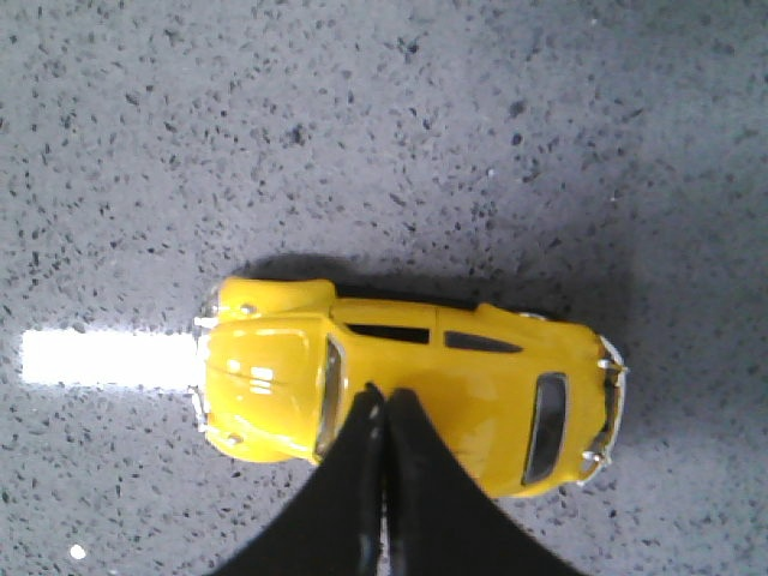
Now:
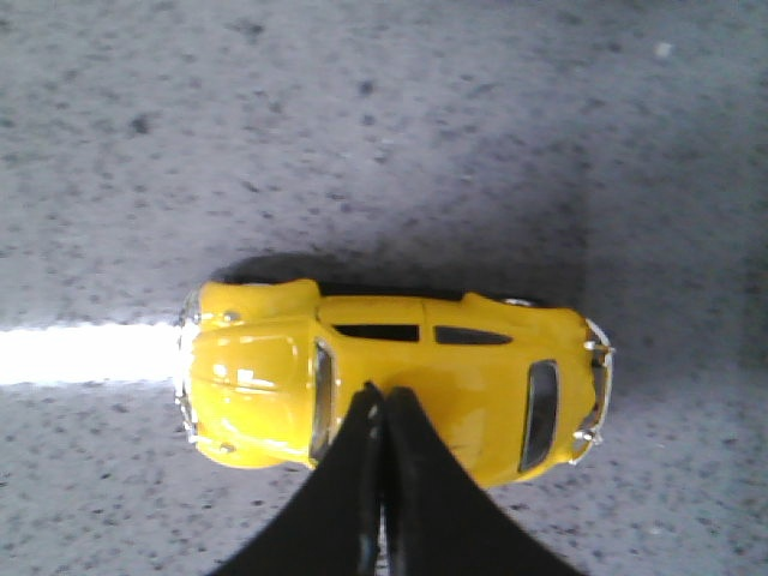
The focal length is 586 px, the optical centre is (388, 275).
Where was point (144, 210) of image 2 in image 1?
[297, 217]
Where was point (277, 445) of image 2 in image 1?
moved
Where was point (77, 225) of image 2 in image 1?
[233, 227]
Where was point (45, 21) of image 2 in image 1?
[221, 33]
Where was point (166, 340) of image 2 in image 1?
hidden
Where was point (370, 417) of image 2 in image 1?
on the gripper
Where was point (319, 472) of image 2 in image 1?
on the gripper
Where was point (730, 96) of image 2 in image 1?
out of view
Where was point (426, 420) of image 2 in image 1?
on the gripper
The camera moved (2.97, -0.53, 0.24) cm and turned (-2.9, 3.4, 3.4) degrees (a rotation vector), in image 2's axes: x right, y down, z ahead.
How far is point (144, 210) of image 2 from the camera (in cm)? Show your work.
In image 1: (297, 217)
Lens distortion: small
Corrected for the turn = (297, 217) rotated by (2.9, -3.4, -3.4) degrees = (256, 193)
Parallax in x = 256 - 144 = 112 px
Pixels from centre = 256 - 388 = -132 px
Depth = (focal length · move right - pixels from centre · move ahead) / parallax = (586 · 2.97 - (-132) · 0.24) / 112 = (1740.42 - (-31.68)) / 112 = 1772.1 / 112 = 15.8 cm
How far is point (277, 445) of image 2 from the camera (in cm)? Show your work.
In image 1: it moved, so can't triangulate
Estimated depth ≈ 13.2 cm
